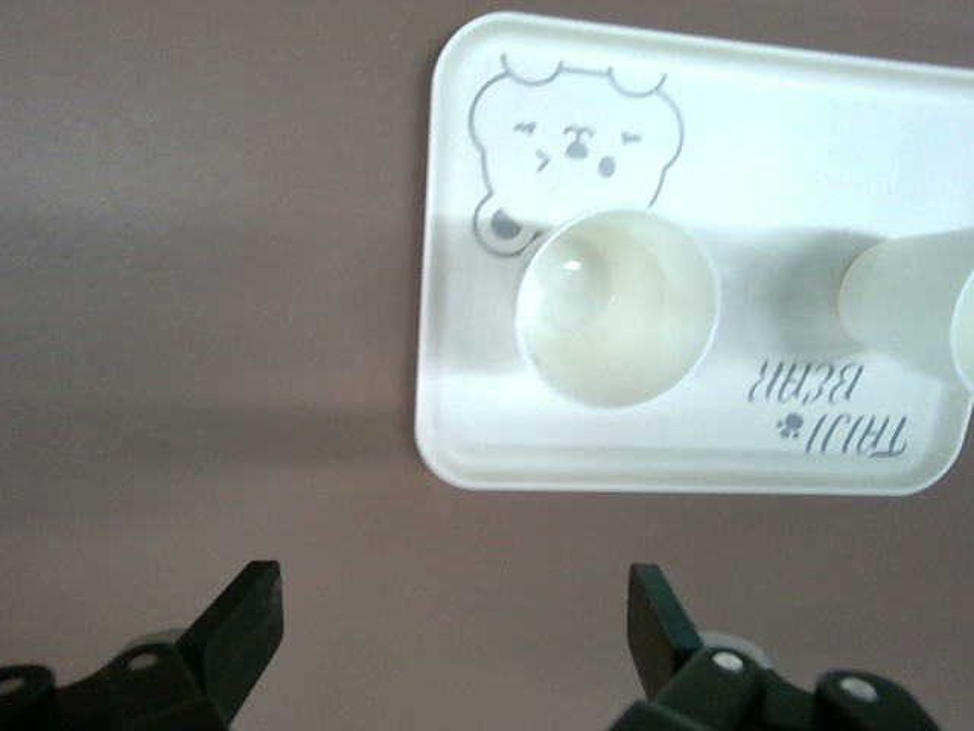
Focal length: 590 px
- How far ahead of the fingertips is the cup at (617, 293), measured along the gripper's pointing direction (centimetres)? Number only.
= 13.4
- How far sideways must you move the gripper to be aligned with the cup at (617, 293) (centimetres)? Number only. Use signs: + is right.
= 7.2
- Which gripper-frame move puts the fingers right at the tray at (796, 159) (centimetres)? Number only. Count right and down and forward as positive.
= [16.2, -15.7, 14.2]
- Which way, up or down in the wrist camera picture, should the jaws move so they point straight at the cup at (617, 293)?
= up
